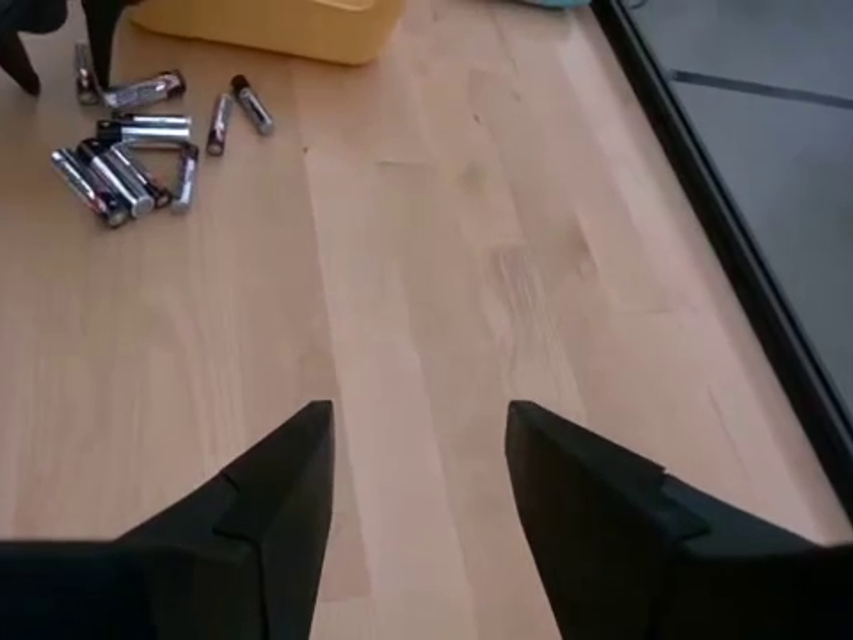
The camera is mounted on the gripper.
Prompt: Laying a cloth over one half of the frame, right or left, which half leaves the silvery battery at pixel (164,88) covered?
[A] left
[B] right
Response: A

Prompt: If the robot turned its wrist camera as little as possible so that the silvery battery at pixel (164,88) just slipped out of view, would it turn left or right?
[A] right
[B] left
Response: A

